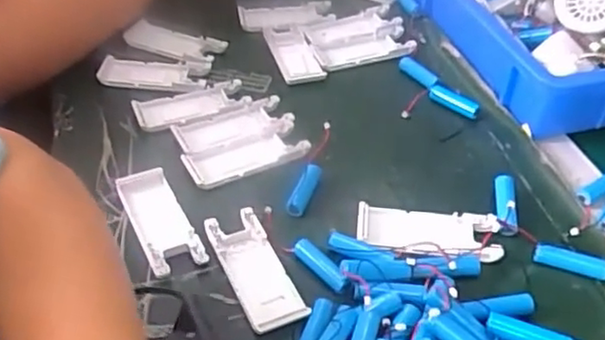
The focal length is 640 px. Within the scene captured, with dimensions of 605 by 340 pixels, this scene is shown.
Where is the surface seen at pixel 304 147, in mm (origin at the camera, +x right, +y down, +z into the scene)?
(2, -19, 552)

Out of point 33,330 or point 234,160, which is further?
point 234,160

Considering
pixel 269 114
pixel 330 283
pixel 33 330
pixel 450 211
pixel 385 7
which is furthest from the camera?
pixel 385 7

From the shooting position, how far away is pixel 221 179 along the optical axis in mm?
523

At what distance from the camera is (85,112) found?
60.7 centimetres

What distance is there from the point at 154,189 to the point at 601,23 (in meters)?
0.403

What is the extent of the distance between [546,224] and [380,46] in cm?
25.8

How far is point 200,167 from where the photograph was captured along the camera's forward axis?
52.8 cm

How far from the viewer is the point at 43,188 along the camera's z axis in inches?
13.37

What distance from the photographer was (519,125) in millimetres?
571

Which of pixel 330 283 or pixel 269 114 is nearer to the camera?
pixel 330 283

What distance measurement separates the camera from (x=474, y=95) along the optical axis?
595 millimetres

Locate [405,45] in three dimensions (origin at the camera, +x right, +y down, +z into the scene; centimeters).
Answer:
(10.6, -12.8, 66.1)

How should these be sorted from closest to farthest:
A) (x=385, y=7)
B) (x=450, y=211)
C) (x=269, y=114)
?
(x=450, y=211), (x=269, y=114), (x=385, y=7)

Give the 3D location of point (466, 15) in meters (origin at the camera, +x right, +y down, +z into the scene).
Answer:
(0.157, -0.149, 0.624)

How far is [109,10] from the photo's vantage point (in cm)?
63.9

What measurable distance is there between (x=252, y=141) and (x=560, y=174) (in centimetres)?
25.6

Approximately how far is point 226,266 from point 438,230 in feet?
0.543

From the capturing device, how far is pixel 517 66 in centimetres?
54.6

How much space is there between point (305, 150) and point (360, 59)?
0.158 m

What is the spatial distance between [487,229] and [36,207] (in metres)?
0.324

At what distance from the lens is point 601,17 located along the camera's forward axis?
0.555m

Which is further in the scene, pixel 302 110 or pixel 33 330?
pixel 302 110
